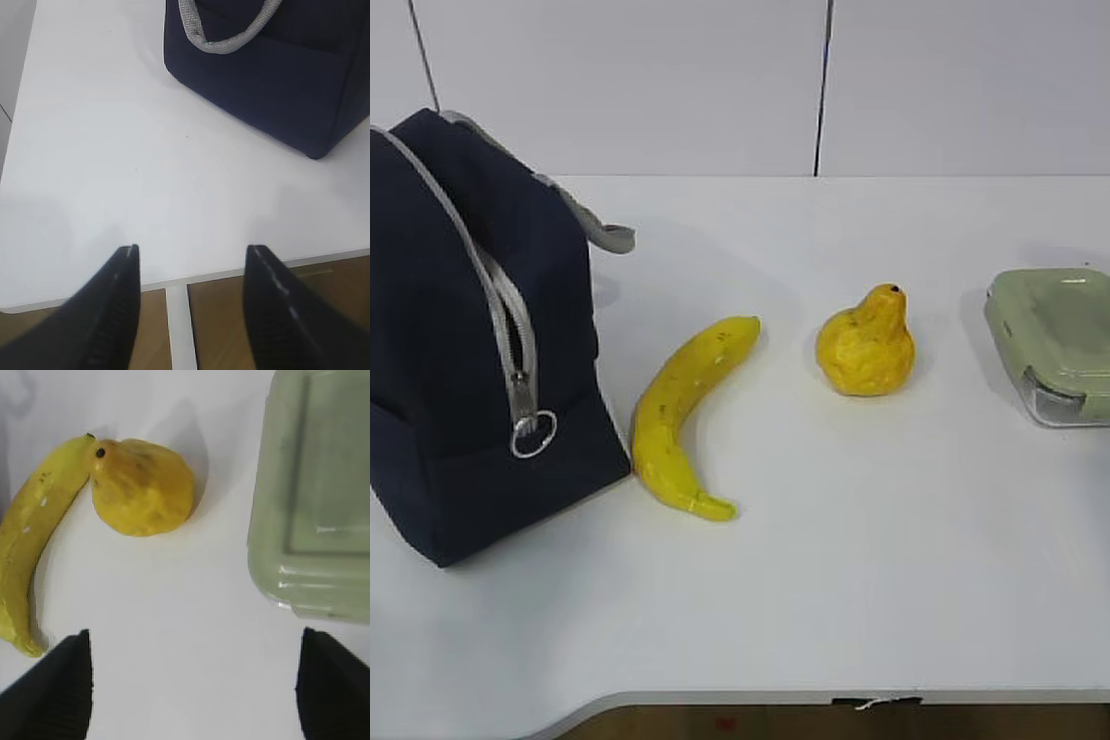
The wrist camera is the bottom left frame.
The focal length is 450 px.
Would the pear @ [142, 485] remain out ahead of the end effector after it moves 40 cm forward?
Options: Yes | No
No
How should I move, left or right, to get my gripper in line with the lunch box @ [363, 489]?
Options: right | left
right
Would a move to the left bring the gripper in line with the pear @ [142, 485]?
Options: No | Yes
Yes
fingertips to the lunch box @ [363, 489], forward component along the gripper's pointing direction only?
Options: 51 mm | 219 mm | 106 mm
106 mm
